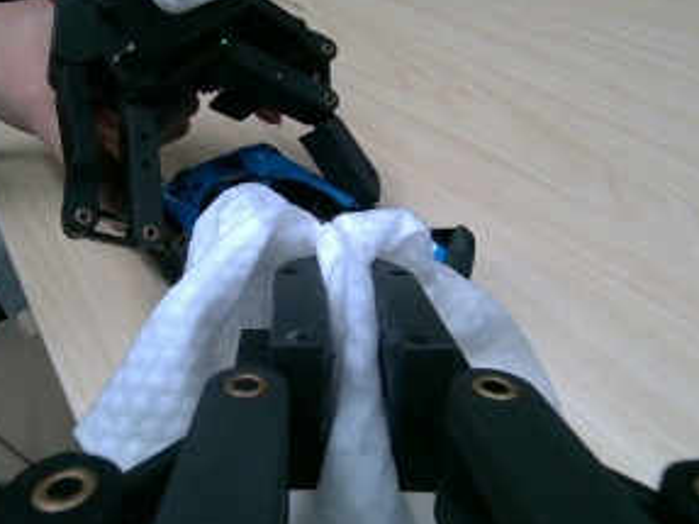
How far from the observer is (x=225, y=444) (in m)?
0.057

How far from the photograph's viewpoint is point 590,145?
0.277m

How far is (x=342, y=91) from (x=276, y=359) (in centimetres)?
27.9

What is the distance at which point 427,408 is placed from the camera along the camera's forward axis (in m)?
0.077

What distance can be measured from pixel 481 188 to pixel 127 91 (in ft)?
0.531

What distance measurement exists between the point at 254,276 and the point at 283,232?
12mm

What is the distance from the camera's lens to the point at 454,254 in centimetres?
18.5

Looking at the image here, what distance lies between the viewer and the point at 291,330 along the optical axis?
0.076 metres

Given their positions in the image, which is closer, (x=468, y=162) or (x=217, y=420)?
(x=217, y=420)

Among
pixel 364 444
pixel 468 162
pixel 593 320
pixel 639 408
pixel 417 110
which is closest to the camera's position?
pixel 364 444

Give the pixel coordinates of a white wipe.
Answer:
(222, 271)

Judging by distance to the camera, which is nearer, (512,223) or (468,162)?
(512,223)

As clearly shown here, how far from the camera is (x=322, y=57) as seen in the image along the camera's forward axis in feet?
0.738

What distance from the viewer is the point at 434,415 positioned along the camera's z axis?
7.7 centimetres

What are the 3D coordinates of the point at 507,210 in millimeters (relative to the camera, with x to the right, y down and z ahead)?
(69, -23, 246)

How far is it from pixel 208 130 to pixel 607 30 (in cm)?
26.5

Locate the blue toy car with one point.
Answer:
(252,171)

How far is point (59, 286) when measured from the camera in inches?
8.73

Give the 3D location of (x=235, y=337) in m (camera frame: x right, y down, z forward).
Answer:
(-0.021, 0.014, 0.096)
